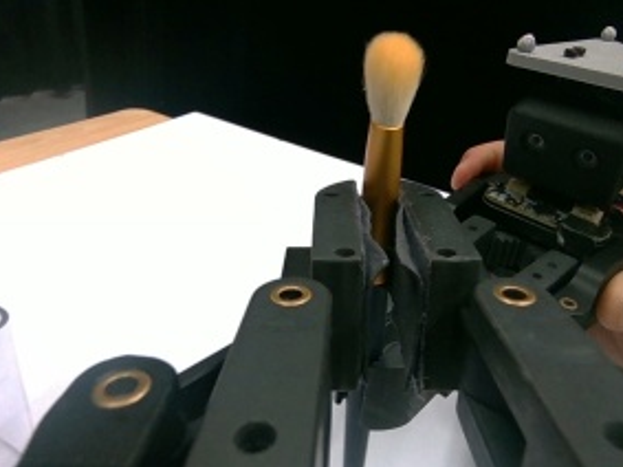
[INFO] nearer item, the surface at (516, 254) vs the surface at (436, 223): The surface at (436, 223).
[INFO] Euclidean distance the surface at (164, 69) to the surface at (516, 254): 130.3 cm.
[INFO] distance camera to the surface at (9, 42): 209.9 cm.
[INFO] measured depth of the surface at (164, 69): 130.5 cm.
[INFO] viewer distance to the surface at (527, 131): 16.5 cm.
